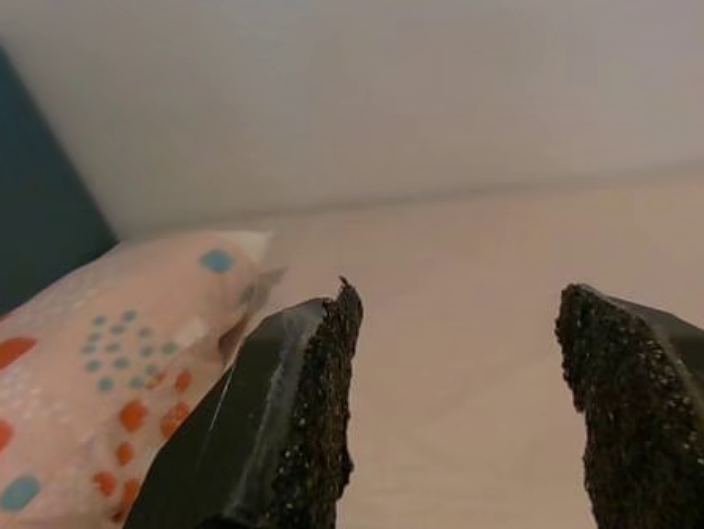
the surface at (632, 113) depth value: 0.830 metres
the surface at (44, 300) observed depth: 0.778 metres
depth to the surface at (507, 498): 0.498 metres
